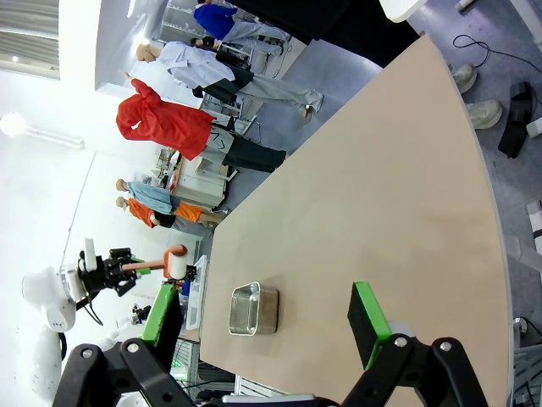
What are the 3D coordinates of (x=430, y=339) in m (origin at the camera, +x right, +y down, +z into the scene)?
(0.197, 0.161, 0.322)

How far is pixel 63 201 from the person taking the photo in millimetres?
4115

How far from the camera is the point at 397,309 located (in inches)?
15.19

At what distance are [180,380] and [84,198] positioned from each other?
3703 mm

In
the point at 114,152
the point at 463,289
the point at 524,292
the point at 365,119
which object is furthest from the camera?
the point at 114,152

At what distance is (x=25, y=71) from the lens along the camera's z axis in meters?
3.274

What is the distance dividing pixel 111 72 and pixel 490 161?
15.773 ft

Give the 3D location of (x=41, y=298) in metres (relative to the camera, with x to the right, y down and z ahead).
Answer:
(-0.554, 0.214, 0.566)

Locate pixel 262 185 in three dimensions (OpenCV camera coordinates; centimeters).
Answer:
(-2.8, -7.7, 97.3)

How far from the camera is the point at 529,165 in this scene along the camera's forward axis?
0.878m

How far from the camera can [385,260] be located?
43.4 centimetres

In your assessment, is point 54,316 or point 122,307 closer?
point 54,316

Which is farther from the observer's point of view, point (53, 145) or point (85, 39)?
point (53, 145)

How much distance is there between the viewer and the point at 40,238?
12.171ft

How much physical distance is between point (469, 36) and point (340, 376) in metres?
1.696

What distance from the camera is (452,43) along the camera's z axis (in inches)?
51.58

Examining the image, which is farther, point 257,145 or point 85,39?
point 85,39

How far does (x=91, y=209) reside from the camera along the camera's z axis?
435.2 cm

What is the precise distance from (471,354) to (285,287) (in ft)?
1.509

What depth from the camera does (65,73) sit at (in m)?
3.404

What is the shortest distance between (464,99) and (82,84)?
4.644 meters

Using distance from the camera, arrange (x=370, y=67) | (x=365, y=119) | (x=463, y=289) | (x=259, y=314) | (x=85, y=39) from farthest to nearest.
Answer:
1. (x=85, y=39)
2. (x=370, y=67)
3. (x=259, y=314)
4. (x=365, y=119)
5. (x=463, y=289)

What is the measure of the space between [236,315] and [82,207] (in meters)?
4.564
